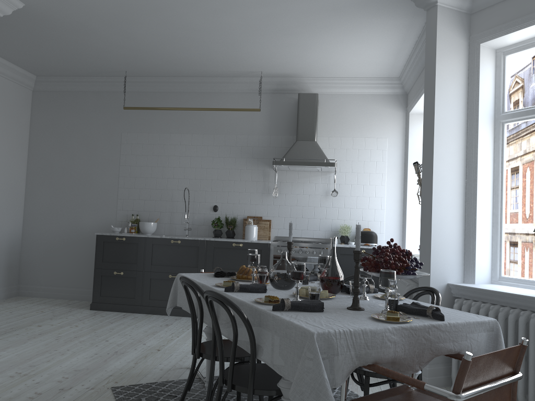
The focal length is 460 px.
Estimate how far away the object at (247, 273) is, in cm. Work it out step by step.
Opposite edges: (236, 274), (257, 277)
Actual span ≈ 15.5 cm
Apparent span = √((257 - 236)² + (277 - 274)²) = 21 px
Depth = focal length × actual span / apparent span = 460 × 15.5 / 21 = 339.5 cm
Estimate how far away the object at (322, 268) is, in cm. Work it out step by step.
Opposite edges: (324, 255), (319, 280)
Actual span ≈ 17.2 cm
Apparent span = √((324 - 319)² + (280 - 255)²) = 25 px
Depth = focal length × actual span / apparent span = 460 × 17.2 / 25 = 316.5 cm
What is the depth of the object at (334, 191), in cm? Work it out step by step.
Opposite edges: (335, 174), (331, 195)
Actual span ≈ 30.8 cm
Apparent span = √((335 - 331)² + (195 - 174)²) = 21 px
Depth = focal length × actual span / apparent span = 460 × 30.8 / 21 = 674.7 cm
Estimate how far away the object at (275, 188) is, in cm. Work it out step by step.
Opposite edges: (277, 172), (274, 197)
Actual span ≈ 36.3 cm
Apparent span = √((277 - 274)² + (197 - 172)²) = 25 px
Depth = focal length × actual span / apparent span = 460 × 36.3 / 25 = 667.9 cm
